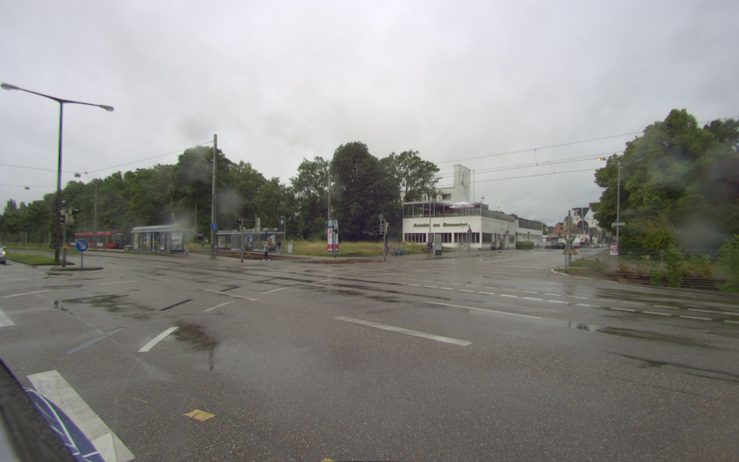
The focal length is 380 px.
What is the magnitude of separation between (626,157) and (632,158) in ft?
2.16

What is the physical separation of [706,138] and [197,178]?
238 feet

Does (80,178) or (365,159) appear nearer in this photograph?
(80,178)

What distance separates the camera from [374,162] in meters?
63.8

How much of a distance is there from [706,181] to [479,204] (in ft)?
102

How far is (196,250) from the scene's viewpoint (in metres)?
60.2

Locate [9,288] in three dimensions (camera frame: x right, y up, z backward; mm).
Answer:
(-11220, -1796, -12142)

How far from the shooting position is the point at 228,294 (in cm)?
1066

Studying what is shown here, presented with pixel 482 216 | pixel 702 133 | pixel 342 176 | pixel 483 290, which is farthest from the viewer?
pixel 342 176

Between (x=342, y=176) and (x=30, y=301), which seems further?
(x=342, y=176)

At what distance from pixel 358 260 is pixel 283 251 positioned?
603 inches

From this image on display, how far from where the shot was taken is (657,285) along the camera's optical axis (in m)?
14.4

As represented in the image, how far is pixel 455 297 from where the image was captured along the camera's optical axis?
10844 mm

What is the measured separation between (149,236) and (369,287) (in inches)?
1511

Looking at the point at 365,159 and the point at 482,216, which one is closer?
the point at 482,216

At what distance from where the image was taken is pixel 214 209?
238 ft

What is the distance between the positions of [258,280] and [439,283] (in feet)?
23.6

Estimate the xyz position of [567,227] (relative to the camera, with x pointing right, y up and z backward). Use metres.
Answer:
(12.54, 0.15, -23.63)

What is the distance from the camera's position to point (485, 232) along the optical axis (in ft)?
187

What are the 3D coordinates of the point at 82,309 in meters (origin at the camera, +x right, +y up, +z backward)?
(-6.01, -1.65, -8.20)

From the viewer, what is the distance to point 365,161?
64.9m

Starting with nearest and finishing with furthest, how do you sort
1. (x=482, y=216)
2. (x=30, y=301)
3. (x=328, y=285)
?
1. (x=30, y=301)
2. (x=328, y=285)
3. (x=482, y=216)

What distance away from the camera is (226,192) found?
244 ft
